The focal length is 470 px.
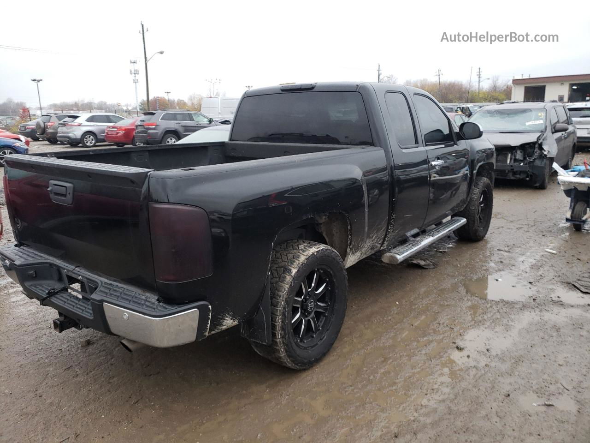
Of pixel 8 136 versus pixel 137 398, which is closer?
pixel 137 398

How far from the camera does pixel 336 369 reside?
334cm

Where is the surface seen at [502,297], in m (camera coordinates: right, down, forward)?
(2.04, 0.74, 4.61)

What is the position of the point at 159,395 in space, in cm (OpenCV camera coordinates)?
(-89, 114, 308)

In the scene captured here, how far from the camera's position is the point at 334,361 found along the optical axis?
3453 millimetres

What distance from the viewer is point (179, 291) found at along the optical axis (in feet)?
8.00

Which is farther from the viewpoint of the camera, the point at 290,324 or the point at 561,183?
the point at 561,183

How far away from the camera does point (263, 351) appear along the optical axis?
3.11 metres

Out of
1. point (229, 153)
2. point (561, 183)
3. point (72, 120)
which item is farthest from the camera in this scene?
point (72, 120)

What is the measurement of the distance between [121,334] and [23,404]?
1.09 meters

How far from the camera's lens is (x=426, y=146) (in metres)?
4.56

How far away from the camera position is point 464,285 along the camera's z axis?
492 centimetres

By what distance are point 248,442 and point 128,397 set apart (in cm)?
93

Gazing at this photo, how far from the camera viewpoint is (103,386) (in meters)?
3.18

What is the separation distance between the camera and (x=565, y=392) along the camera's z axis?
3.07m

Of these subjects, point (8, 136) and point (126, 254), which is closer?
point (126, 254)

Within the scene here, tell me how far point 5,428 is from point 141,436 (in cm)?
84

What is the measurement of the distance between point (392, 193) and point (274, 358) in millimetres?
1717

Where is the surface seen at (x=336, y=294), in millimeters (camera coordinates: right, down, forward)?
(309, 541, 3471)

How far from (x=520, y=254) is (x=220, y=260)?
4.64 meters

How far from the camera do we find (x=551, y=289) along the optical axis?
479 cm

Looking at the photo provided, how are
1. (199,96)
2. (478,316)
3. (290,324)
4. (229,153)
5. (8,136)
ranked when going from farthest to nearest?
(199,96)
(8,136)
(229,153)
(478,316)
(290,324)

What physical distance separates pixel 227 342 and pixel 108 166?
1763 millimetres
